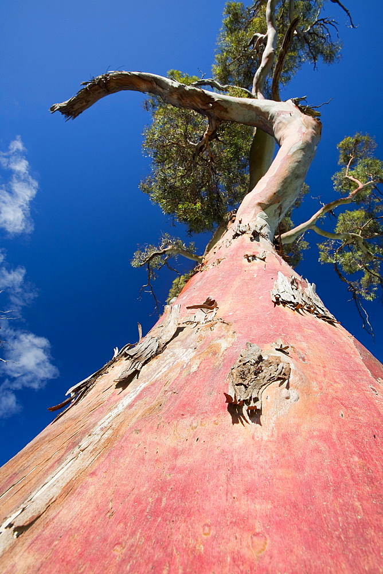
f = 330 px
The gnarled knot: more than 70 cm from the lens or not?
yes
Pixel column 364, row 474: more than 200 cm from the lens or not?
no
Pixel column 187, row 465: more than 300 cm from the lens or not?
no
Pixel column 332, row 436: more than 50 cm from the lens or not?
yes
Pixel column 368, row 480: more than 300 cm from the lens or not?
no
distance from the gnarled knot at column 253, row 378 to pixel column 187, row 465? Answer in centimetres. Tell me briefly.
Best guess: 39.5 cm.
